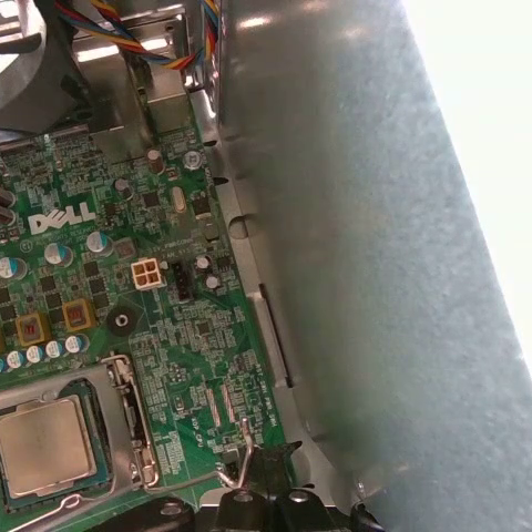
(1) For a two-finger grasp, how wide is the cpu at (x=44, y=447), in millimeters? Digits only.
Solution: 33
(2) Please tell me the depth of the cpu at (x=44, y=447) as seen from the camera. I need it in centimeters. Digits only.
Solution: 16.1
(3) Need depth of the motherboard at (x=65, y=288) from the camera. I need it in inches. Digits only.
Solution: 6.8
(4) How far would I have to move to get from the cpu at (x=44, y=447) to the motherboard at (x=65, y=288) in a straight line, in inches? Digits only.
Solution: 2.3
